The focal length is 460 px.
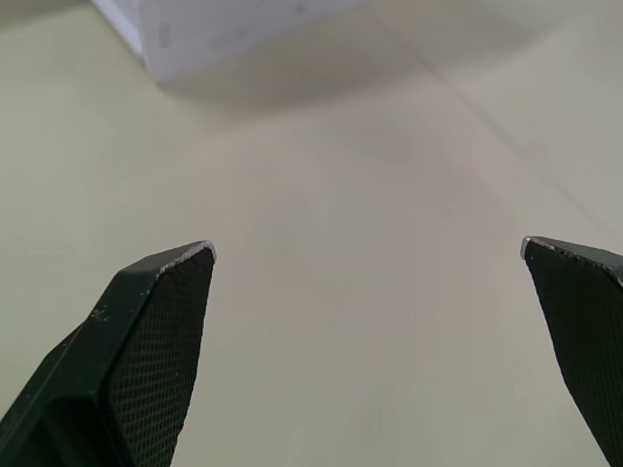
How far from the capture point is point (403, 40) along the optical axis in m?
0.278

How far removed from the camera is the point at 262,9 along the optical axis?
231 mm

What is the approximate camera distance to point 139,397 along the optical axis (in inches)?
2.59

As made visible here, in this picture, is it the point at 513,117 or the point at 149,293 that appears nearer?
the point at 149,293

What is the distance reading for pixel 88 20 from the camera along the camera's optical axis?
0.795ft

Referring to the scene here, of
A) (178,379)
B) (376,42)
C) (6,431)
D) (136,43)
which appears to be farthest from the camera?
(376,42)

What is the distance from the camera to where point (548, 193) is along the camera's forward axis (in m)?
0.240

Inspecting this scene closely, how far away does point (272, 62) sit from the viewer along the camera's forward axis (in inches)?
9.81

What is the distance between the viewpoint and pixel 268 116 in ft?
0.763

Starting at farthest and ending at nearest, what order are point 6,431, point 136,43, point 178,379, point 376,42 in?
point 376,42 > point 136,43 > point 178,379 > point 6,431

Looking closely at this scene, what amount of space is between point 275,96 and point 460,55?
0.418ft

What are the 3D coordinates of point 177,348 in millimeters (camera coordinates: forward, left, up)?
(79, 22, -19)

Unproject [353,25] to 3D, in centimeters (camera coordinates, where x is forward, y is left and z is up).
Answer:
(27.5, -2.5, 12.7)

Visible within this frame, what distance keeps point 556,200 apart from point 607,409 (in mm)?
191

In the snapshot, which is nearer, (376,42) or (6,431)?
(6,431)

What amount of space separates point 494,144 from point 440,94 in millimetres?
43

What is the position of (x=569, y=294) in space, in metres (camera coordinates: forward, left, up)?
(0.083, -0.047, -0.011)

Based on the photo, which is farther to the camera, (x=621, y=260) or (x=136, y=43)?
(x=136, y=43)

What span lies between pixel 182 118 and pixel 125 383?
0.596 feet

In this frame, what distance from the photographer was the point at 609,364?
0.071 m

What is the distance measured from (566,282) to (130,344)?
75 mm

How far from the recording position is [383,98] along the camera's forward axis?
0.253m

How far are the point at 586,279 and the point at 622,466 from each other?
29 millimetres
